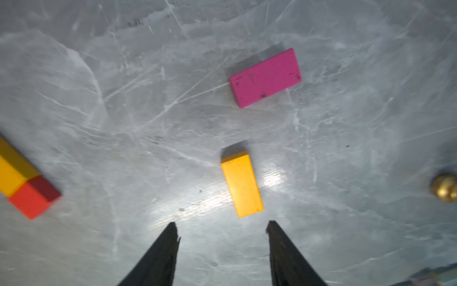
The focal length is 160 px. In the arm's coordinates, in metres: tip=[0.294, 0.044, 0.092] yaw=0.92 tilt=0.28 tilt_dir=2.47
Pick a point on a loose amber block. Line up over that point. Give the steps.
Loose amber block: at (241, 185)
Going straight down, the gripper lands at: (224, 180)
Gap right in the picture ~ 0.018 m
Gap up in the picture ~ -0.005 m
Picture right, in the arm's axes = (cos(yaw), sin(yaw)) = (cos(0.92), sin(0.92)) = (0.606, 0.796)
Picture up, in the arm's axes = (-sin(yaw), cos(yaw)) = (-0.796, 0.606)
Move = gap right * picture right + gap up * picture up = 0.018 * (0.606, 0.796) + (-0.005) * (-0.796, 0.606) = (0.015, 0.011) m
New position = tip + move = (0.294, 0.044) + (0.015, 0.011) = (0.309, 0.055) m
Distance to move = sqrt(0.015**2 + 0.011**2) = 0.019 m
Already lined up (within 0.02 m)? 0.019 < 0.02, so yes
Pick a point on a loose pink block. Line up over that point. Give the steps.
Loose pink block: at (266, 77)
Going straight down, the gripper lands at: (224, 180)
Gap right in the picture ~ 0.037 m
Gap up in the picture ~ 0.092 m
Picture right, in the arm's axes = (cos(yaw), sin(yaw)) = (cos(0.92), sin(0.92)) = (0.606, 0.796)
Picture up, in the arm's axes = (-sin(yaw), cos(yaw)) = (-0.796, 0.606)
Move = gap right * picture right + gap up * picture up = 0.037 * (0.606, 0.796) + 0.092 * (-0.796, 0.606) = (-0.051, 0.085) m
New position = tip + move = (0.294, 0.044) + (-0.051, 0.085) = (0.243, 0.129) m
Distance to move = sqrt((-0.051)**2 + 0.085**2) = 0.099 m
Already lined up (within 0.02 m)? 0.099 >= 0.02, so no
